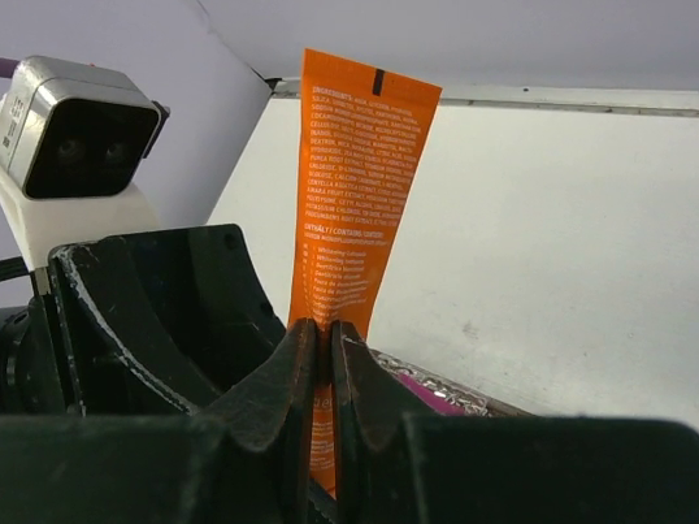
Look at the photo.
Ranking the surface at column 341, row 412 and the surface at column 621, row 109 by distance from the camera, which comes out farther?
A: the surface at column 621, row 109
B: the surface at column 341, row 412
A: the surface at column 621, row 109
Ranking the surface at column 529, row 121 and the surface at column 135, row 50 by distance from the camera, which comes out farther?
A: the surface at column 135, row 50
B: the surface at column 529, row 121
A: the surface at column 135, row 50
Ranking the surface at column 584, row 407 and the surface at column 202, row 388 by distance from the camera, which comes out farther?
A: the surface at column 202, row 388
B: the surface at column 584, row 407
B: the surface at column 584, row 407
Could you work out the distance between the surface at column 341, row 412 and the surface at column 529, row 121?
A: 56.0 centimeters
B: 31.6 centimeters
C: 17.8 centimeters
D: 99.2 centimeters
A: 56.0 centimeters
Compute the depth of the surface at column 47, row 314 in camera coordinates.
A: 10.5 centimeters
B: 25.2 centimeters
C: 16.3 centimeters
C: 16.3 centimeters
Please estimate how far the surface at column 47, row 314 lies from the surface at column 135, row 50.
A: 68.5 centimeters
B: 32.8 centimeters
A: 68.5 centimeters
